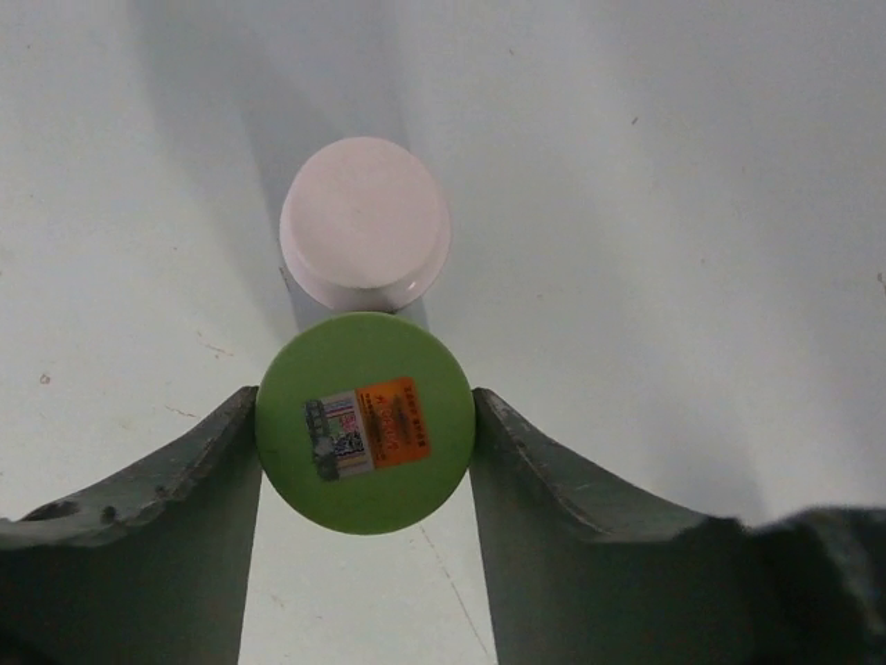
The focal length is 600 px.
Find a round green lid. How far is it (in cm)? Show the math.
Location: (363, 401)
Opposite edges: (364, 313), (364, 534)
Apparent span = 534 - 313 = 221 px
Real span: about 4.9 cm
Depth = focal length * real span / apparent span = 600 * 4.9 / 221 = 13.3 cm
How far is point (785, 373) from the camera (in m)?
0.23
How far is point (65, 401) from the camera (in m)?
0.24
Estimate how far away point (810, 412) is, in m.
0.23
